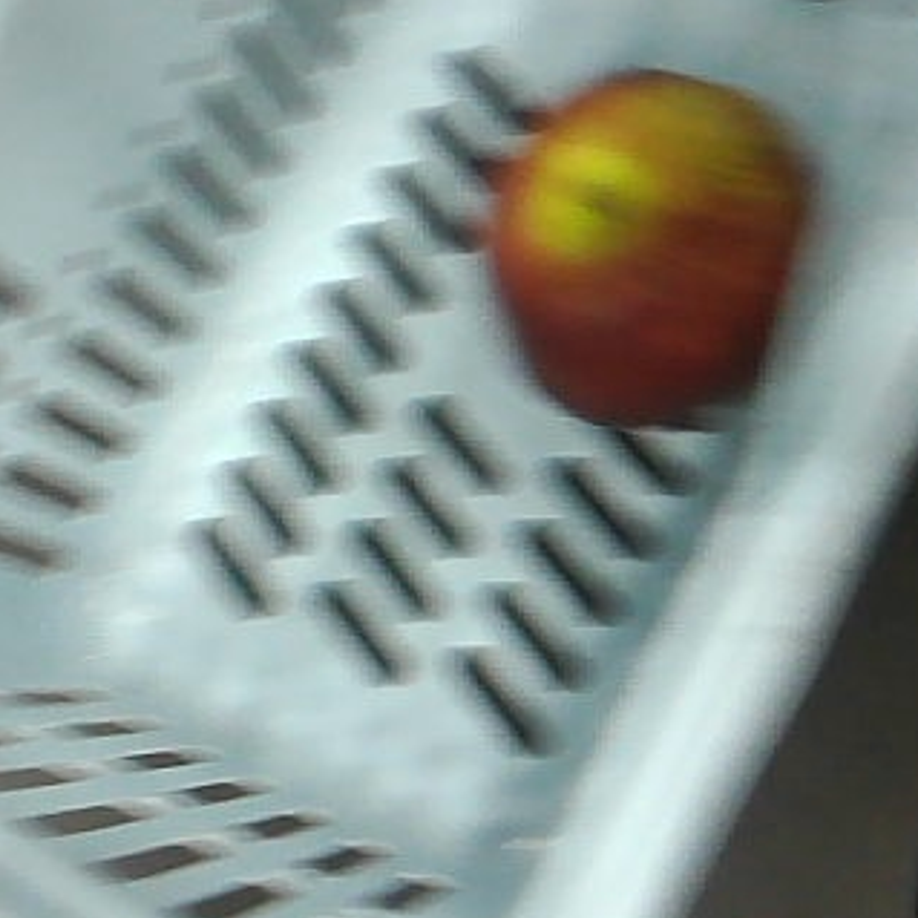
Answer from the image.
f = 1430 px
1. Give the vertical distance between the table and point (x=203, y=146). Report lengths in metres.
0.076
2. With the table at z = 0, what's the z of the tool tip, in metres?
0.242
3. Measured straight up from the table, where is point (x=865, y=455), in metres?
0.146
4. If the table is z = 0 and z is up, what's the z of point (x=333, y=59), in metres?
0.049
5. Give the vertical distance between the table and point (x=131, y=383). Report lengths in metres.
0.049
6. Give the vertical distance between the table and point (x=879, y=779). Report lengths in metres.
0.000
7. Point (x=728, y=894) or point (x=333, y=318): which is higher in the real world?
point (x=333, y=318)
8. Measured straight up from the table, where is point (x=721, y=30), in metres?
0.022
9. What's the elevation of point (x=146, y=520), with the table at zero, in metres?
0.029
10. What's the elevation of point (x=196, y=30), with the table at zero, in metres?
0.099
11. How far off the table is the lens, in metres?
0.363
